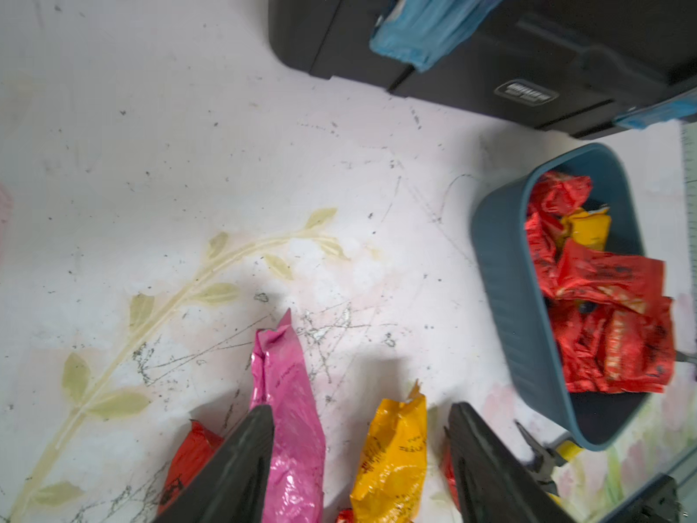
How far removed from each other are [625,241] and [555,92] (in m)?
0.170

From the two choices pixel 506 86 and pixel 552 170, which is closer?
pixel 506 86

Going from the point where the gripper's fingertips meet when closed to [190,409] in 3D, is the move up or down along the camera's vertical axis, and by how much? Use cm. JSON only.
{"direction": "down", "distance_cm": 4.1}

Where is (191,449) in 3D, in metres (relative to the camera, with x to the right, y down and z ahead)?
(-0.095, 0.107, 0.184)

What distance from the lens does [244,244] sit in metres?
0.209

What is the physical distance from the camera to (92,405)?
0.179 metres

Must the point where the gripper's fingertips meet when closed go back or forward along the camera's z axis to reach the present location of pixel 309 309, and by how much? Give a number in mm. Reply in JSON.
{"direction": "forward", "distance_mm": 129}

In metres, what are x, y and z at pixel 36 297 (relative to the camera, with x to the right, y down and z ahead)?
(-0.172, 0.018, 0.170)

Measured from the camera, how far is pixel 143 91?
188 millimetres

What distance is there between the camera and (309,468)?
0.173 metres

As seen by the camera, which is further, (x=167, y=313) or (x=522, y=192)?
(x=522, y=192)

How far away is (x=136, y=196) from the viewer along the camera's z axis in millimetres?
187

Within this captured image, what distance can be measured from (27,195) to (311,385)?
20.0cm

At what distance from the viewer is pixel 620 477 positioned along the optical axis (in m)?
0.374

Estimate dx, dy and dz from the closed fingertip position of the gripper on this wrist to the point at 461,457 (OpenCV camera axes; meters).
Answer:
(0.032, 0.009, -0.004)

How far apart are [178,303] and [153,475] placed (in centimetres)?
9.9

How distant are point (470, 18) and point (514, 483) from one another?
0.184m

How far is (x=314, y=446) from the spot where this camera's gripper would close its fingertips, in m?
0.108

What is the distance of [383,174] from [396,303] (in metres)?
0.105

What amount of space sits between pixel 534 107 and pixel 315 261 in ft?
0.799

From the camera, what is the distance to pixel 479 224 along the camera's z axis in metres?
0.267

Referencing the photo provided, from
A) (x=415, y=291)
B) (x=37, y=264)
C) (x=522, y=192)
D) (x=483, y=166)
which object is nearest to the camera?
(x=37, y=264)

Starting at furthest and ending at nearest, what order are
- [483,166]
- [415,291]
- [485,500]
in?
[483,166], [415,291], [485,500]

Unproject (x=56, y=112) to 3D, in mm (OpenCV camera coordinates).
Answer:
(-166, -80, 173)

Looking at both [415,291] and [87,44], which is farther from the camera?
[415,291]

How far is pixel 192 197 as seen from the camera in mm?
198

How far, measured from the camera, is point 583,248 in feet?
0.873
